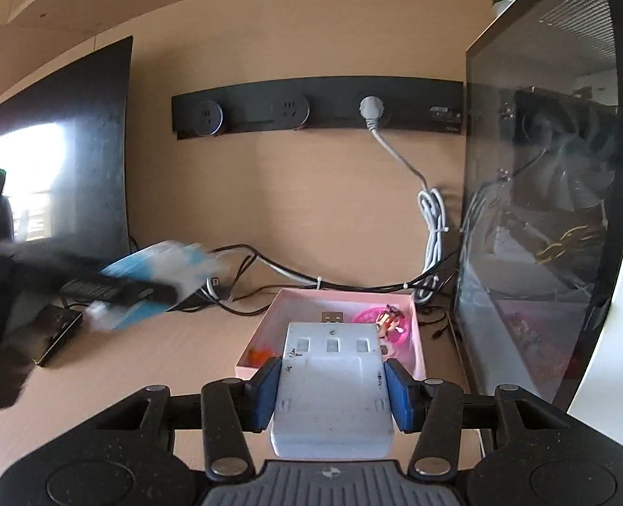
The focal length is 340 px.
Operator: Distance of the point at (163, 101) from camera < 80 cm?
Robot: Yes.
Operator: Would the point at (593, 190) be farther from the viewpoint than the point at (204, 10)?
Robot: No.
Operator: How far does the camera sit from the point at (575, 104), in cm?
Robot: 15.1 cm.
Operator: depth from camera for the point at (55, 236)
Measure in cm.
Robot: 55.8 cm.
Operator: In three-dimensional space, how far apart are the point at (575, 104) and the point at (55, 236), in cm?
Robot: 79.8 cm.
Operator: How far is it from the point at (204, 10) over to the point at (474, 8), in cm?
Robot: 47.3 cm.
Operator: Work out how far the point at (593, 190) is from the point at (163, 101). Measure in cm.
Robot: 66.7 cm.
